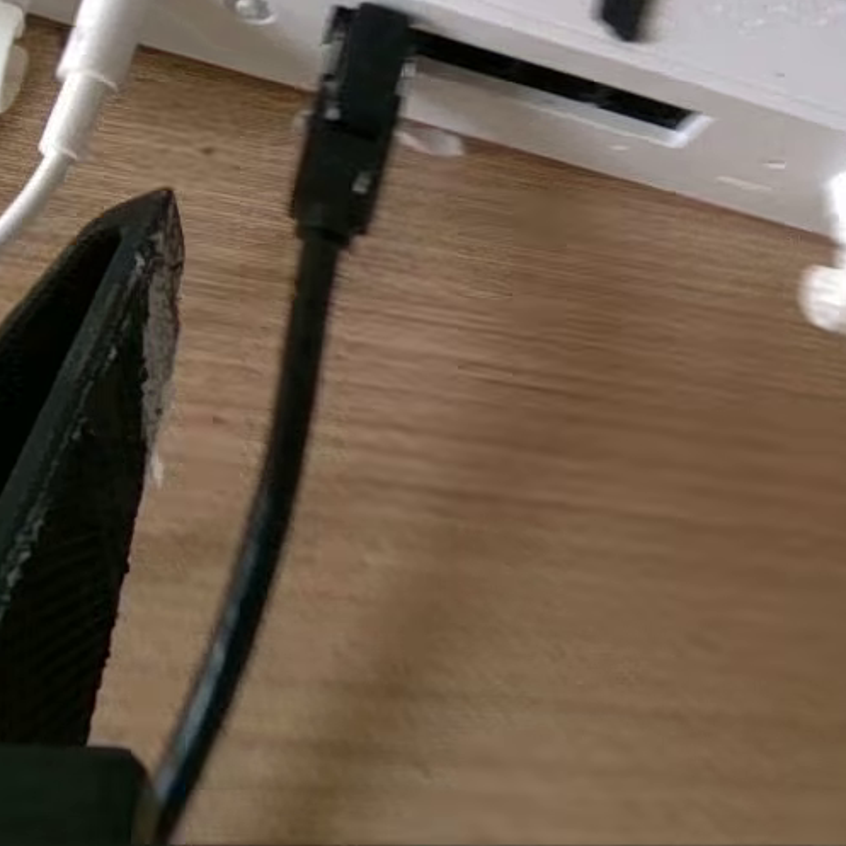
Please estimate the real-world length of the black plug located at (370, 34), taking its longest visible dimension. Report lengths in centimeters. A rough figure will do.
I'd guess 3 cm.
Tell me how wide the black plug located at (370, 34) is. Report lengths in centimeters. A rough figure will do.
Best guess: 1 cm.
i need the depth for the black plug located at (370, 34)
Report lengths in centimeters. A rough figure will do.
Close to 14 cm.
